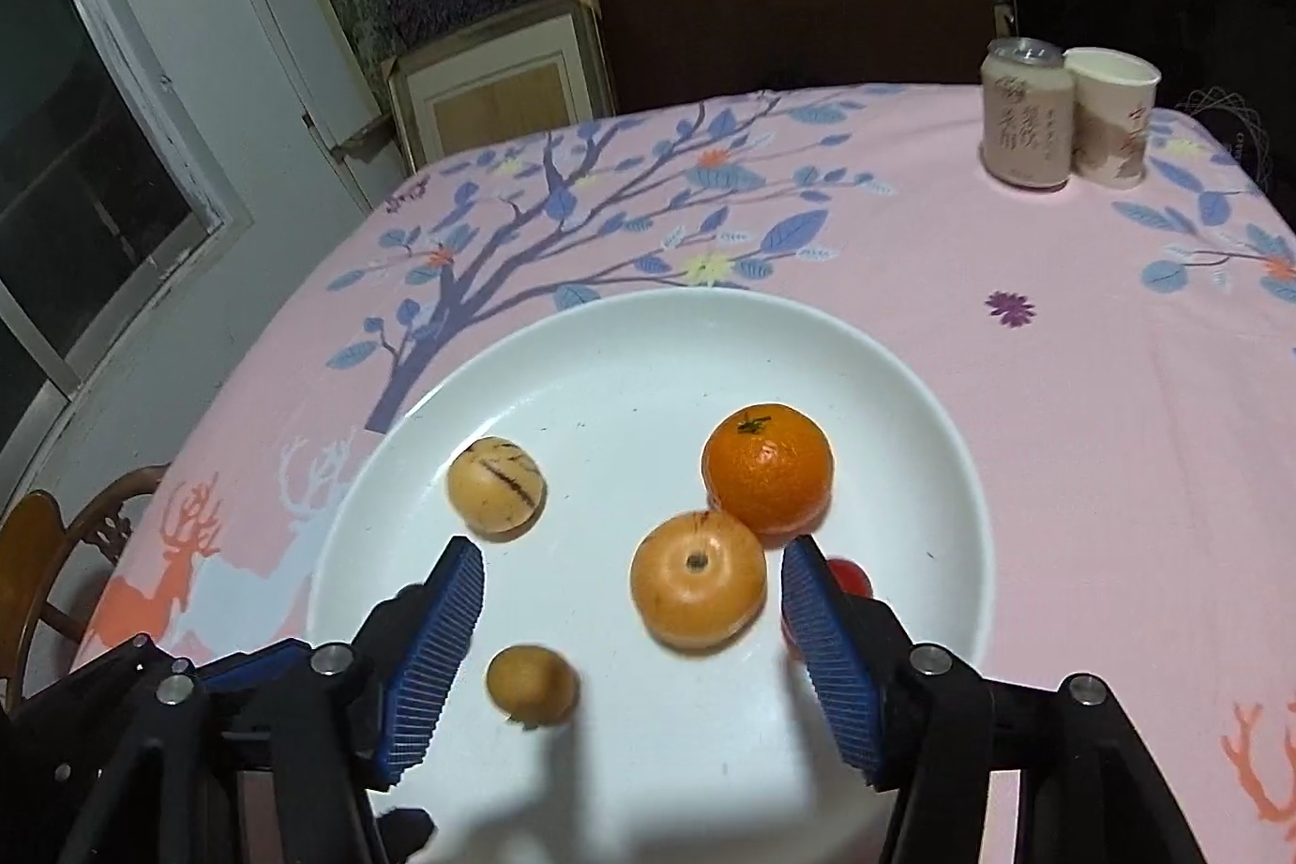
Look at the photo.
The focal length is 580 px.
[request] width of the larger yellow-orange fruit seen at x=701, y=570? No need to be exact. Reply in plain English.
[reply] It's about 4 centimeters across.
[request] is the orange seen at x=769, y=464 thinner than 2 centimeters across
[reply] no
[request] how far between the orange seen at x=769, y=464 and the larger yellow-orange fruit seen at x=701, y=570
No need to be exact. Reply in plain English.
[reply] Approximately 4 centimeters.
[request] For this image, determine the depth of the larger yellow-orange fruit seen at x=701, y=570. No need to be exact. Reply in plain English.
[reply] Approximately 17 centimeters.
